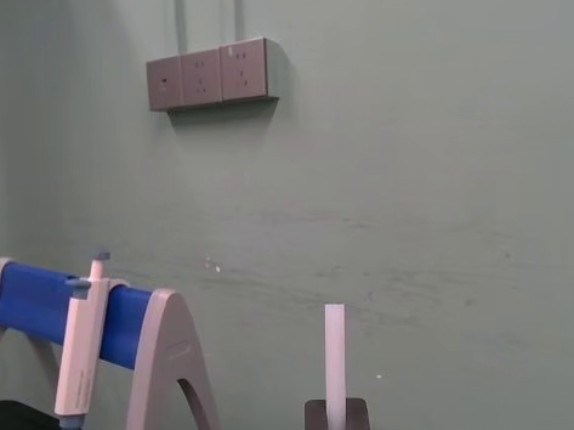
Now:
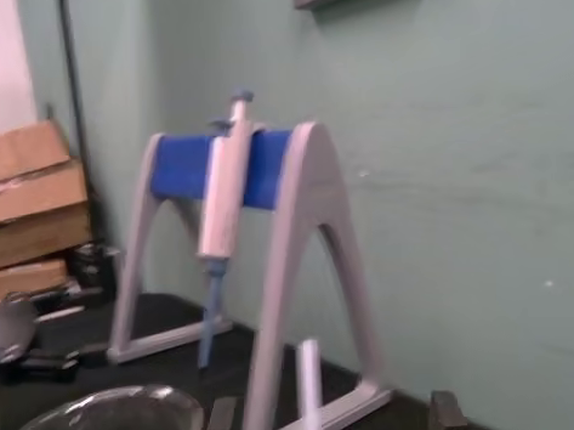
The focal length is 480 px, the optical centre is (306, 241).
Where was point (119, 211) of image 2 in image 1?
out of view
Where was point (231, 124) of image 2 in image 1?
[87, 285]
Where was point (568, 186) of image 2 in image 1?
[390, 297]
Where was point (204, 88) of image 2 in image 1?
[51, 165]
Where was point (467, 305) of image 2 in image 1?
[314, 394]
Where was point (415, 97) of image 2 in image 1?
[264, 207]
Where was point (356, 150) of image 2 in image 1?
[210, 247]
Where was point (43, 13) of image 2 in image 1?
out of view
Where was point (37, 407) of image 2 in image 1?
out of view
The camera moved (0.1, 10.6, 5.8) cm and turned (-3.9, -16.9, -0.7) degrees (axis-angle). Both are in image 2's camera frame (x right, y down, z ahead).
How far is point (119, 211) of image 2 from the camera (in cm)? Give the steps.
Match in image 1: out of view, so can't triangulate
Depth ≈ 165.9 cm
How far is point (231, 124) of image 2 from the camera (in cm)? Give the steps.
Match in image 1: (87, 285)
Lens distortion: small
Corrected for the turn = (87, 285) rotated by (3.9, 16.9, 0.7) degrees = (242, 248)
Shift in y = 248 − 124 = 124 px
Pixels from centre = 248 − 241 = 7 px
Depth = (focal length × move down − pixels from centre × move ahead) ÷ shift = (480 × 10.6 − 7 × 5.8) ÷ 124 = (5088 − 40.6) ÷ 124 = 5047.4 ÷ 124 = 40.7 cm
